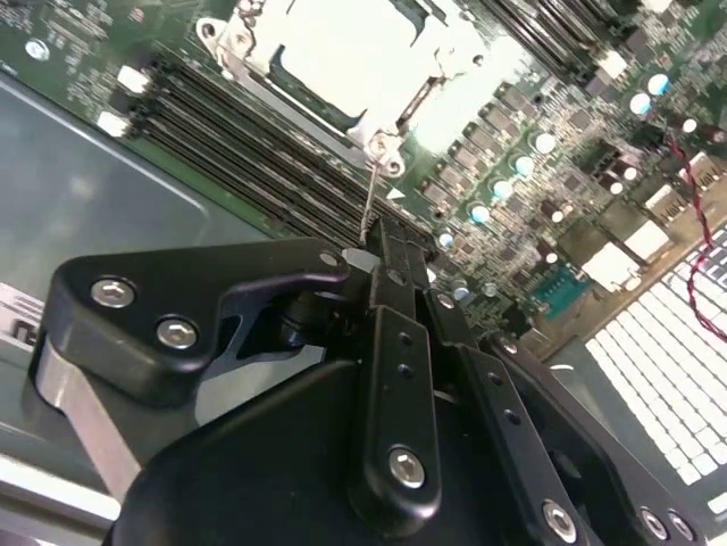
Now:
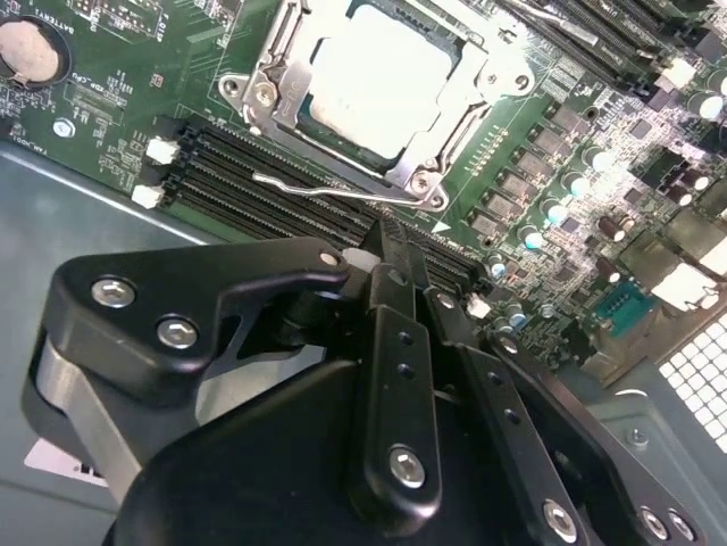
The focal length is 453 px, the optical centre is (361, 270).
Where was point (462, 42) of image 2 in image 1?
[426, 14]
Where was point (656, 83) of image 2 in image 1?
[594, 73]
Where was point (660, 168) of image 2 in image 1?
[596, 159]
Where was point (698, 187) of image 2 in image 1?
[627, 176]
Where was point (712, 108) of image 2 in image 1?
[641, 104]
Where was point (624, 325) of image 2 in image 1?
[558, 308]
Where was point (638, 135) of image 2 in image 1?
[579, 125]
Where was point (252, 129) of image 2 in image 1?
[224, 73]
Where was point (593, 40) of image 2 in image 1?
[542, 29]
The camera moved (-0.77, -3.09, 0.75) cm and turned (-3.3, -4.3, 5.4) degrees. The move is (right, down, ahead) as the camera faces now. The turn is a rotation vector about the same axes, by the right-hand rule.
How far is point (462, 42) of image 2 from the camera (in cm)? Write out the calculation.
Match in image 1: (426, 14)
Lens distortion: small
Without the rotation = (426, 14) rotated by (3.3, 4.3, -5.4) degrees = (437, -32)
Shift in y = -32 − 42 = -74 px
Pixels from centre = -32 − 270 = -302 px
Depth = (focal length × move down − pixels from centre × move ahead) / shift = (453 × (-3.09) − (-302) × 0.75) / (-74) = (-1399.77 − (-226.5)) / (-74) = -1173.27 / (-74) = 15.9 cm
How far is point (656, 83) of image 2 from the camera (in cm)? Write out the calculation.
Match in image 1: (594, 73)
Lens distortion: small
Without the rotation = (594, 73) rotated by (3.3, 4.3, -5.4) degrees = (624, 7)
Shift in y = 7 − 83 = -76 px
Pixels from centre = 7 − 270 = -263 px
Depth = (focal length × move down − pixels from centre × move ahead) / shift = (453 × (-3.09) − (-263) × 0.75) / (-76) = (-1399.77 − (-197.25)) / (-76) = -1202.52 / (-76) = 15.8 cm
